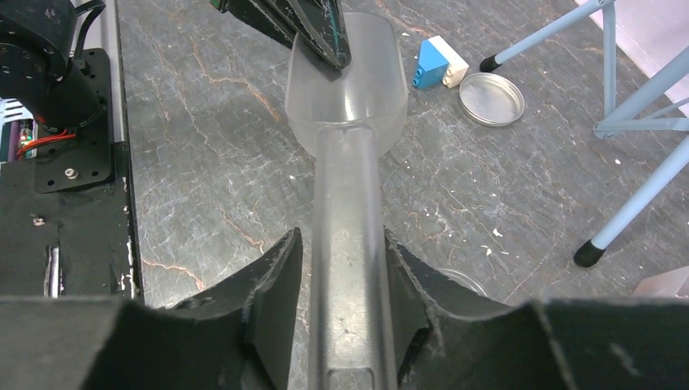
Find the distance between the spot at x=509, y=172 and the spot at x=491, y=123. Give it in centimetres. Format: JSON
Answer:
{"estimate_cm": 6.8}
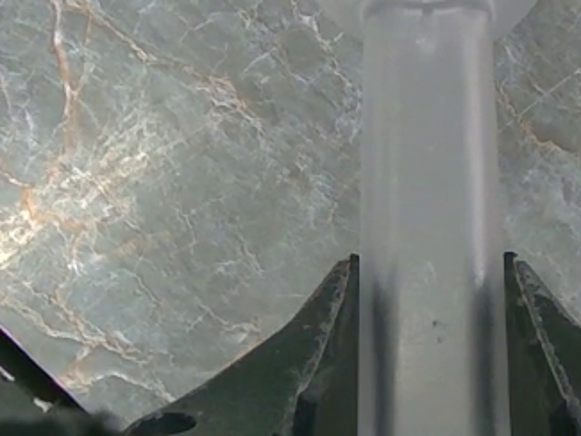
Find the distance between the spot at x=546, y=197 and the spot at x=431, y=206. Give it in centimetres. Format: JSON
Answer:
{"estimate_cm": 20.7}
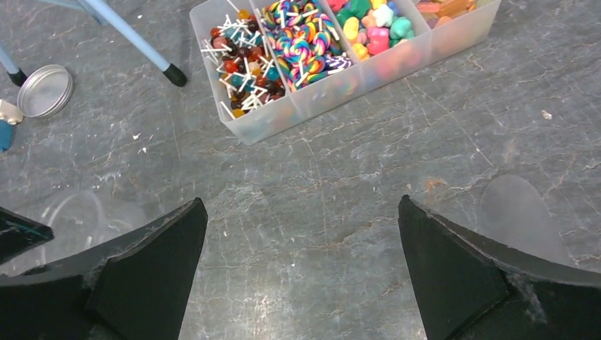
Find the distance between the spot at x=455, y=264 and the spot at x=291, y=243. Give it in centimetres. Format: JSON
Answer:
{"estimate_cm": 25.0}
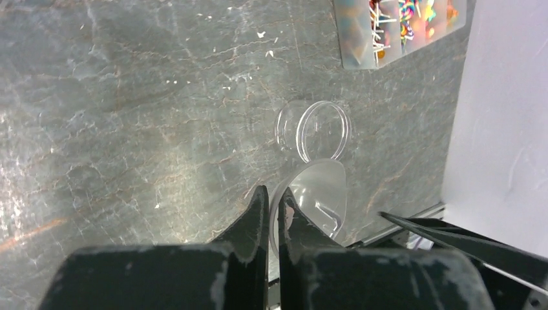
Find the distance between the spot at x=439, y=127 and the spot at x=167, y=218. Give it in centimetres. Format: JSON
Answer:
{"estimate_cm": 64.0}
